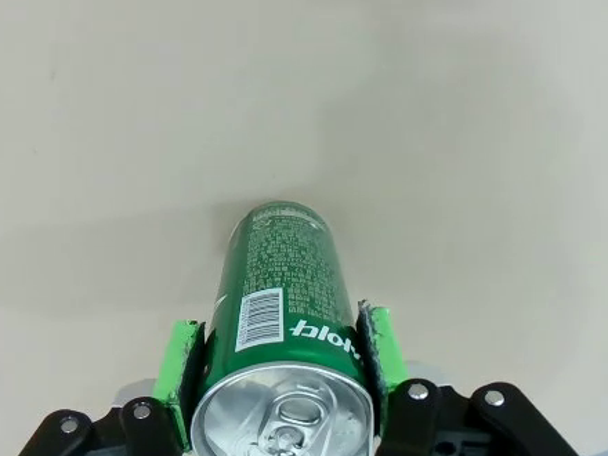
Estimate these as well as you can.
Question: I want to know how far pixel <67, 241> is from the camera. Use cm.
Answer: 23.9 cm

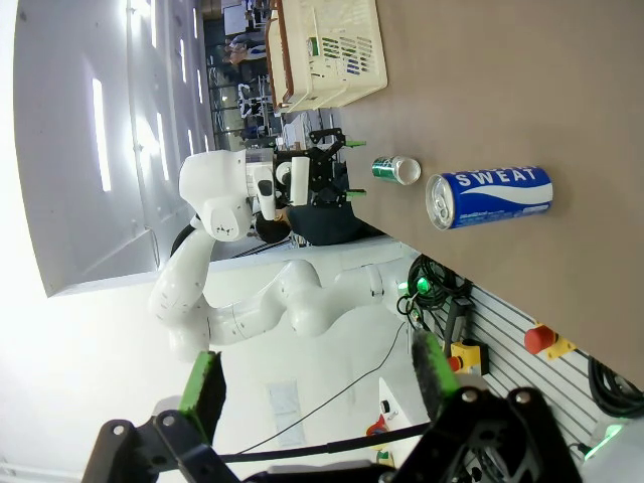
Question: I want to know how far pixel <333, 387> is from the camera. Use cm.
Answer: 212.9 cm

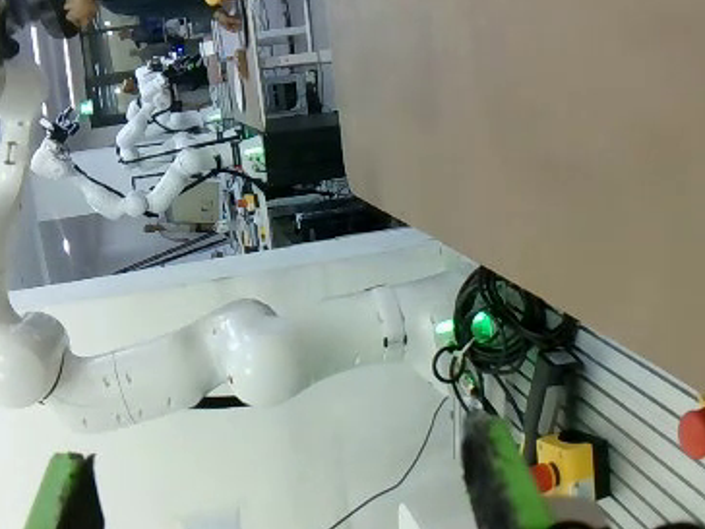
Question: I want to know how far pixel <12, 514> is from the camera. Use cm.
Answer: 191.4 cm

